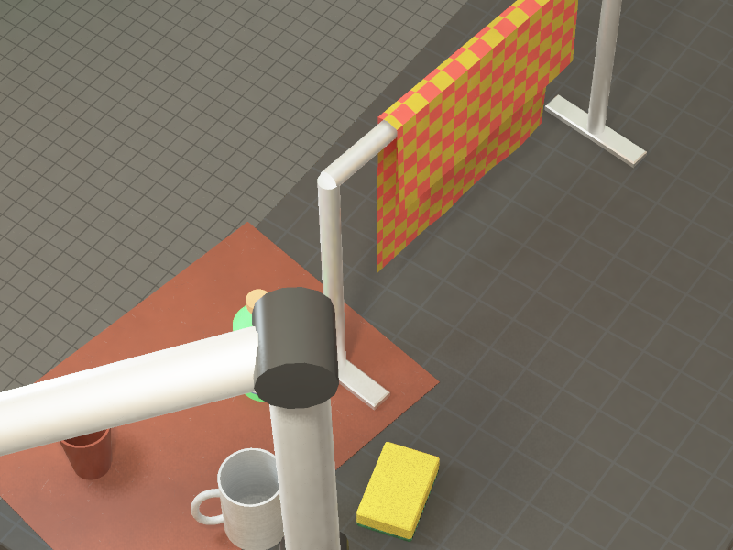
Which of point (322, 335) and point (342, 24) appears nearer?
point (322, 335)

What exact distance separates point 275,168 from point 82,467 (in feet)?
4.97

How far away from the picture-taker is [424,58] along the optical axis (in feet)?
9.33

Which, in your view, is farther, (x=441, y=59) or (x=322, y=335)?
(x=441, y=59)

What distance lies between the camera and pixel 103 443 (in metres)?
2.37

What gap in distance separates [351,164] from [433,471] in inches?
16.72

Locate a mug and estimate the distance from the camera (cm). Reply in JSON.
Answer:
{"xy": [246, 486], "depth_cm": 238.9}

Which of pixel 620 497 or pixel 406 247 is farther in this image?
pixel 406 247

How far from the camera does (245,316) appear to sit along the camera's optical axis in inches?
94.06

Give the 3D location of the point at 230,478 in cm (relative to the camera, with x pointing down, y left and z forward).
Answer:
(24.5, 16.4, 235.0)

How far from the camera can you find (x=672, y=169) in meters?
2.71

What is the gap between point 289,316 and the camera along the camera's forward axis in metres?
1.76

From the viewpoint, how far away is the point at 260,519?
7.564 feet

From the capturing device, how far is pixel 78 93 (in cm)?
395.6

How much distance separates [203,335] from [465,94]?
0.50m

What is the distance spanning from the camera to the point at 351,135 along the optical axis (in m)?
2.76

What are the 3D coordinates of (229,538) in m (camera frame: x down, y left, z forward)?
(0.322, 0.167, 2.374)

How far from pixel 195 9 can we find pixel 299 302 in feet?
7.90
